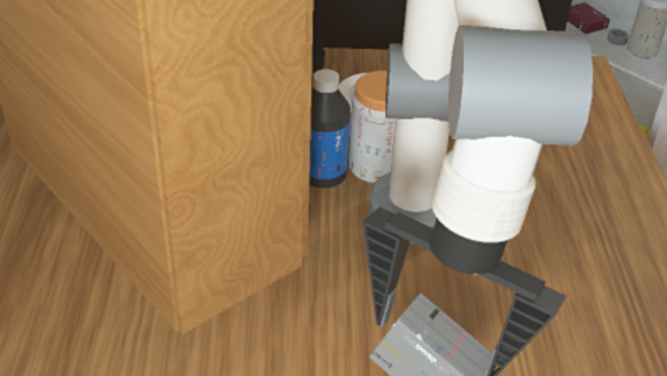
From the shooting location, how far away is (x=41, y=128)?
987 millimetres

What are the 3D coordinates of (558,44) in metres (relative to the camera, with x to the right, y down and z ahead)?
(0.152, -0.097, 0.560)

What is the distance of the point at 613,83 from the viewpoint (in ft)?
4.215

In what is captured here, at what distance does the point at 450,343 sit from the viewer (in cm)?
71.2

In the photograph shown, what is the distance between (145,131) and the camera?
74.6 centimetres

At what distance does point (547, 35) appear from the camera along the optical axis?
568mm

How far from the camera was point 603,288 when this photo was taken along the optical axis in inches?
37.80

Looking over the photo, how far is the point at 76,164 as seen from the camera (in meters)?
0.939

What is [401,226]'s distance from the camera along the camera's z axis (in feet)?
2.249
